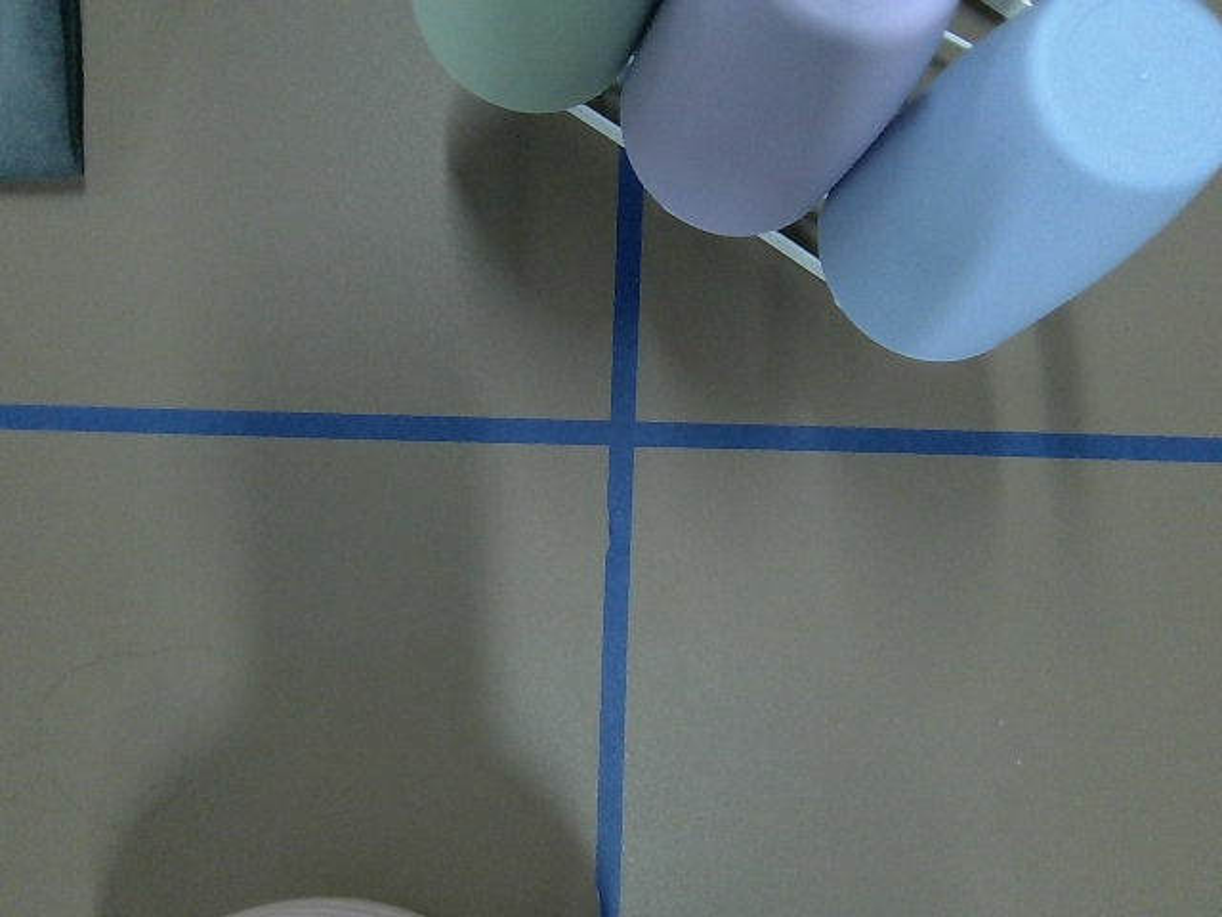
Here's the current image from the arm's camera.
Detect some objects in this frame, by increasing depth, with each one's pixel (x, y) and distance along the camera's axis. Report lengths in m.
light blue cup: [1053, 151]; 0.193 m
light green cup: [537, 56]; 0.263 m
dark teal cloth: [41, 62]; 0.337 m
white wire rack: [797, 241]; 0.342 m

